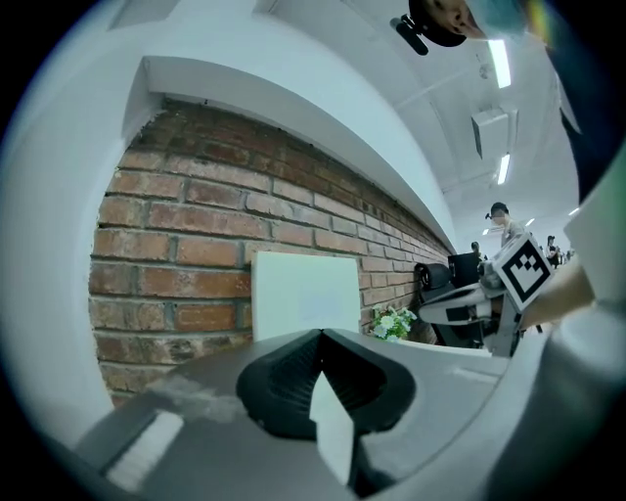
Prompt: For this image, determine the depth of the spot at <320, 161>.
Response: About 444 mm from the camera.

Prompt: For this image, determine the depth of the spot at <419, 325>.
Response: About 740 mm from the camera.

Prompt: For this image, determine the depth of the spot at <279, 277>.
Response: About 235 mm from the camera.

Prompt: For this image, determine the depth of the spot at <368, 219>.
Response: About 555 mm from the camera.

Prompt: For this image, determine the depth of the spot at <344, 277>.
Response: About 322 mm from the camera.

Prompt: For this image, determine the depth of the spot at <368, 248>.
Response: About 522 mm from the camera.

